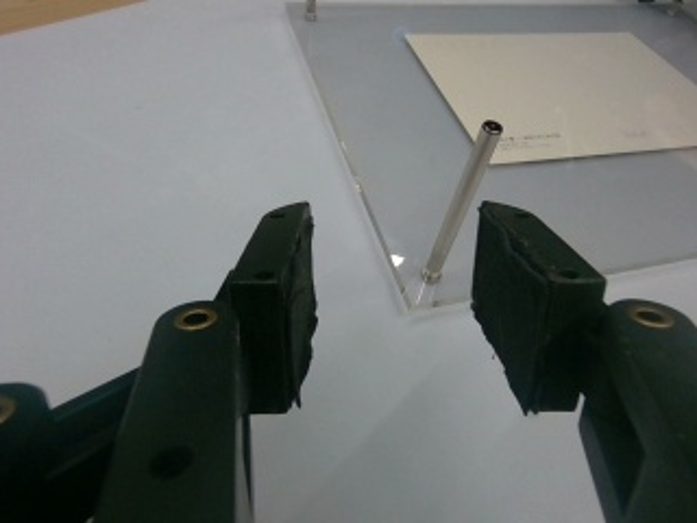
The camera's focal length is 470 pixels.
Operator: Could you estimate how far the point at <325, 168> is from the camera in centimeters?
Robot: 21.4cm
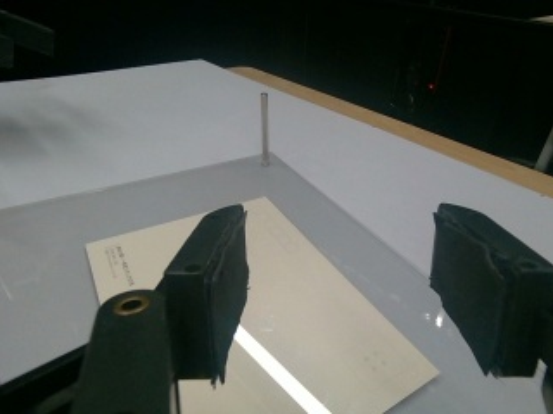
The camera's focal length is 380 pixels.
Operator: Could you estimate how far the point at <493, 330> is from the camera in centimeters?
Robot: 7.1cm
